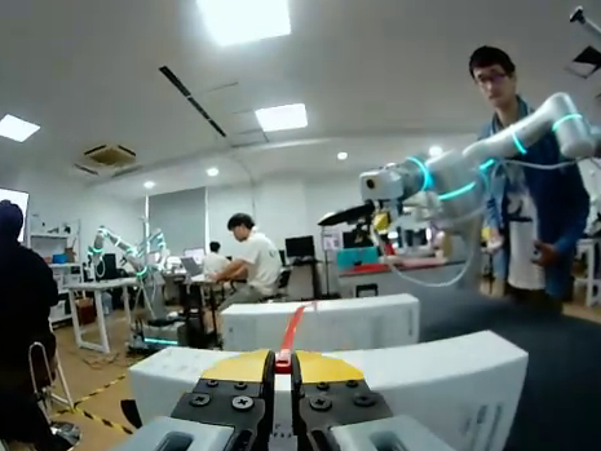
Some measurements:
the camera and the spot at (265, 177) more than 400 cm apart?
Yes
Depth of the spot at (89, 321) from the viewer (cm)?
Approximately 324.8 cm.
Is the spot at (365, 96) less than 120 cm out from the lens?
No
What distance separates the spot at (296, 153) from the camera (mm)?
Around 4389 mm.
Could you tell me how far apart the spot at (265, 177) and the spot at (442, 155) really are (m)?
About 4.976 m, straight-line.
